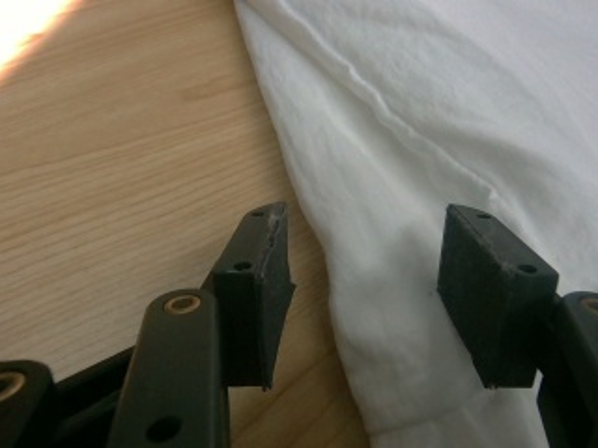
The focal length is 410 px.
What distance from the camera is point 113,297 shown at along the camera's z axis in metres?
0.117

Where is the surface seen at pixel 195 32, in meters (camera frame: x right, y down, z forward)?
(-0.042, -0.078, 0.168)

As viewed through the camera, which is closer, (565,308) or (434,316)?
(565,308)

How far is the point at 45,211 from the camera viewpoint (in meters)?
0.129

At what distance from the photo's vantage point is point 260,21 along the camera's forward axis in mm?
167

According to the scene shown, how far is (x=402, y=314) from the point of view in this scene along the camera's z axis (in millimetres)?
95

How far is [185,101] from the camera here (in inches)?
5.92

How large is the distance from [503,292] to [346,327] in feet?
0.123

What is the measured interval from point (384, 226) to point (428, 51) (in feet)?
0.292

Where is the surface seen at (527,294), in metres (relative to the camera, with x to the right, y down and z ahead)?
(0.040, 0.012, 0.068)

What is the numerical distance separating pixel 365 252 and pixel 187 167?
6.9 cm

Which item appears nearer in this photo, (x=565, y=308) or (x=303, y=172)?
(x=565, y=308)

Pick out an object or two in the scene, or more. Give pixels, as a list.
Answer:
- dress (539, 112)

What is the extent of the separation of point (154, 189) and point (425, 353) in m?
0.095

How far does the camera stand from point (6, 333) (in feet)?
0.368

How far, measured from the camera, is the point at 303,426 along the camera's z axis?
10.5 cm

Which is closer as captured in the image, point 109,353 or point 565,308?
point 565,308

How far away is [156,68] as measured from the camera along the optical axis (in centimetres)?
15.8
